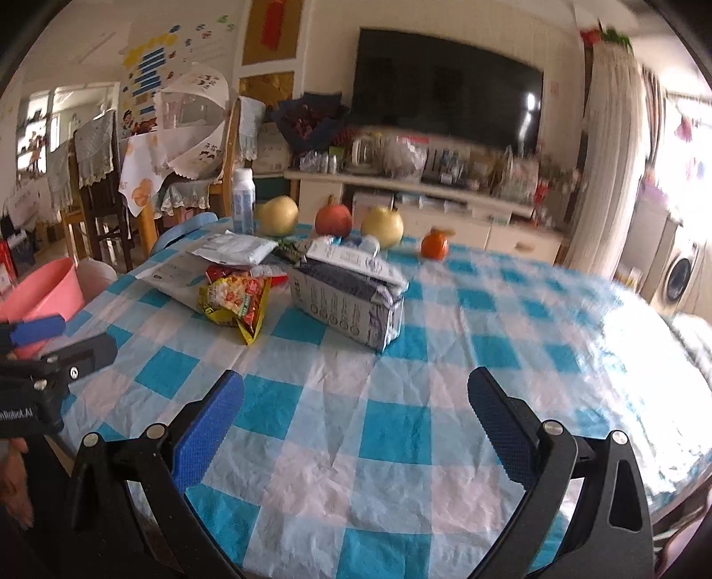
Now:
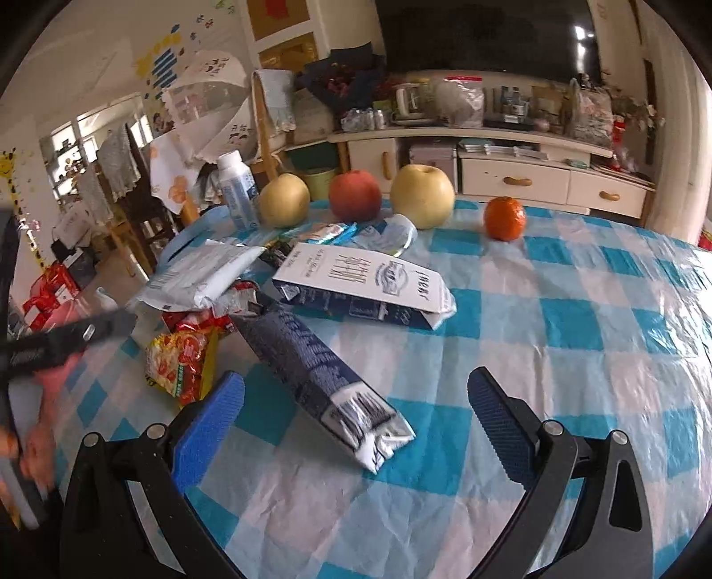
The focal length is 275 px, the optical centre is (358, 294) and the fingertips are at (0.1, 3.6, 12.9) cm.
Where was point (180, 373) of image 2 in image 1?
[246, 300]
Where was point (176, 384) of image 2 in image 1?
[243, 307]
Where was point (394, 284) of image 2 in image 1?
[375, 269]
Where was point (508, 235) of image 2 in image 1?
[437, 256]
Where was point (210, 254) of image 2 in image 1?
[241, 238]
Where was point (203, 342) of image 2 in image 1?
[262, 284]
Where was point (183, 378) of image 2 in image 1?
[248, 304]
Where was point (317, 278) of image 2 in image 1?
[333, 259]
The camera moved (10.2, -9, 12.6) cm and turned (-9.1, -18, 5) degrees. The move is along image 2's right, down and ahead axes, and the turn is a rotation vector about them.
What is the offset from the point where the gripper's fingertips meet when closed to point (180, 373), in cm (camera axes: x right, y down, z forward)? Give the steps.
Match in image 1: (246, 300)
Lens distortion: too large to triangulate
Depth ≈ 16.5 cm
Right of the camera ≈ -13.1 cm
Down from the camera ≈ 5.8 cm
From the fingertips = (right, down, depth) - fingertips = (-13.1, 5.8, 16.5) - (0.1, 3.6, 12.9) = (-13.2, 2.2, 3.6) cm
Would closing now pinch that exact spot? no
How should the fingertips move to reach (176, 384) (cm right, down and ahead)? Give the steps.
Match in image 1: (243, 307)
Lens distortion: too large to triangulate
Depth ≈ 16.2 cm
Right of the camera ≈ -13.4 cm
Down from the camera ≈ 6.6 cm
From the fingertips = (right, down, depth) - fingertips = (-13.4, 6.6, 16.2) - (0.1, 3.6, 12.9) = (-13.5, 3.0, 3.3) cm
Would closing now pinch that exact spot? no
